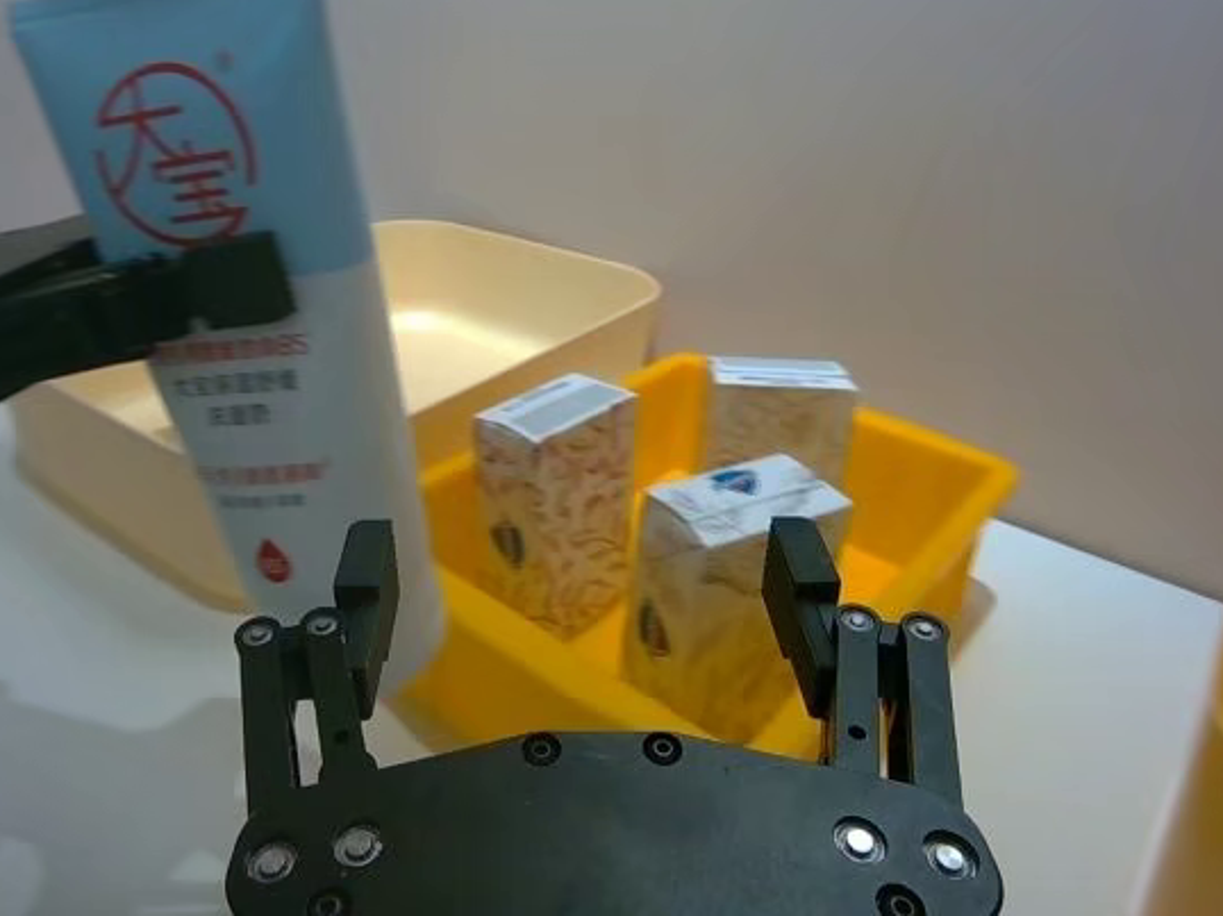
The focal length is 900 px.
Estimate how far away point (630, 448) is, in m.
0.37
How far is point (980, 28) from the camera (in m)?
0.42
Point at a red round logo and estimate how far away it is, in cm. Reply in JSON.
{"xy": [173, 155], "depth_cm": 18.0}
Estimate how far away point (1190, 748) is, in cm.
33.9
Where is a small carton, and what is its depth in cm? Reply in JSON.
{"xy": [553, 448], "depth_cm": 33.0}
